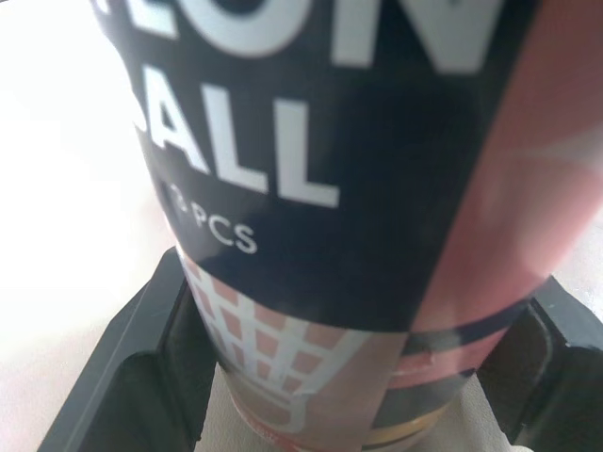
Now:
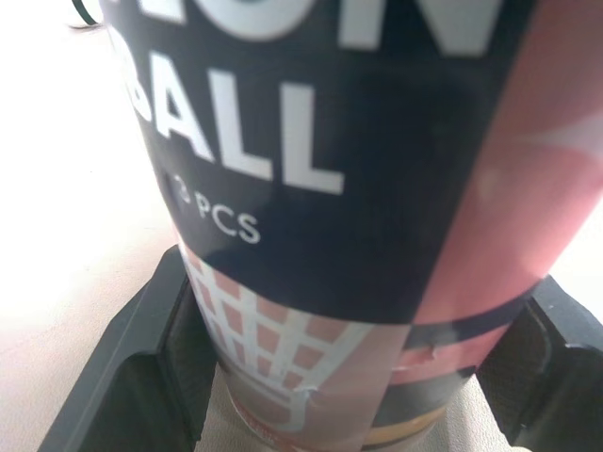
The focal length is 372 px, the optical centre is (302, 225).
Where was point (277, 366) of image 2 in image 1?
moved
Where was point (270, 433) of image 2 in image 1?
on the gripper
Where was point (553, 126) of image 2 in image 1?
moved
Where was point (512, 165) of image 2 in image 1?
moved
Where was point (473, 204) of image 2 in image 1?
moved
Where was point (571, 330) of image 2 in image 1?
on the gripper
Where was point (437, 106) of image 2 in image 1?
on the gripper
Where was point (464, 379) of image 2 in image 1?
on the gripper
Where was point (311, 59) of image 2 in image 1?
moved
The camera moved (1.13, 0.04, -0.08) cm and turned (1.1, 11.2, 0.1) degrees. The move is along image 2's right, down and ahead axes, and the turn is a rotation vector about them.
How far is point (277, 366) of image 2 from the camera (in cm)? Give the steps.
Match in image 1: it moved, so can't triangulate
Depth ≈ 5.7 cm
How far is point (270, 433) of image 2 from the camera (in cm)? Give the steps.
Match in image 1: it moves with the camera, so can't triangulate
Depth ≈ 6.9 cm
